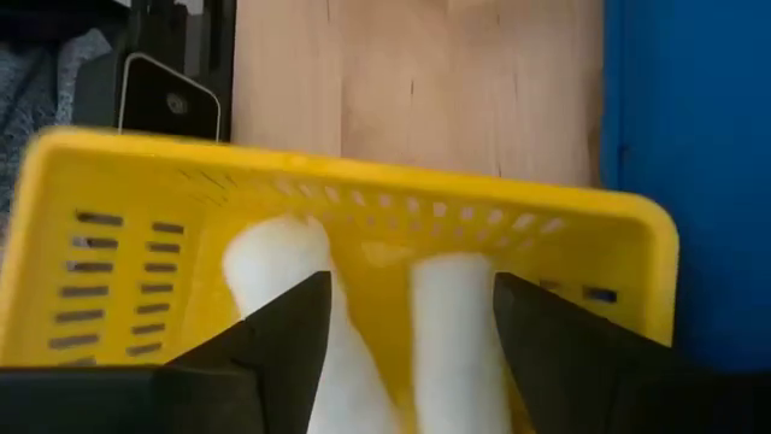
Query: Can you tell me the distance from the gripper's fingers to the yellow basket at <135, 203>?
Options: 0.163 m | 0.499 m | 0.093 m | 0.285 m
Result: 0.093 m
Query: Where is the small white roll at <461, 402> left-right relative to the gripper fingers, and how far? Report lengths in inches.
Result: Right: 0.6 in
